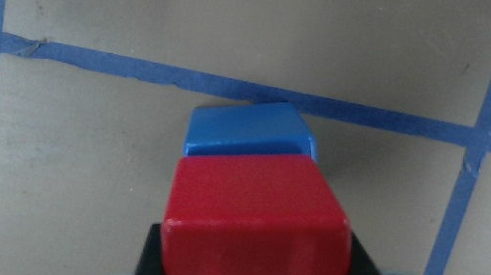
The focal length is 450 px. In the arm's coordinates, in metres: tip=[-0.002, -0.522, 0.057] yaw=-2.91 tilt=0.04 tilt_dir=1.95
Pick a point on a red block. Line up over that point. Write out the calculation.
Red block: at (256, 229)
Where the gripper would land: (248, 247)
Offset right in the picture ≈ 0.001 m
Offset up in the picture ≈ 0.025 m
Picture right, in the arm's axes = (cos(yaw), sin(yaw)) = (cos(-2.91), sin(-2.91)) = (-0.973, -0.230)
Picture up, in the arm's axes = (-sin(yaw), cos(yaw)) = (0.230, -0.973)
Move = offset right × picture right + offset up × picture up = 0.001 × (-0.973, -0.230) + 0.025 × (0.230, -0.973) = (0.005, -0.025) m
Target = tip + move = (-0.002, -0.522) + (0.005, -0.025) = (0.003, -0.547) m
Length of the move = √(0.005² + (-0.025)²) = 0.025 m
Lined up before the move (within 0.02 m)? 0.025 ≥ 0.02, so no
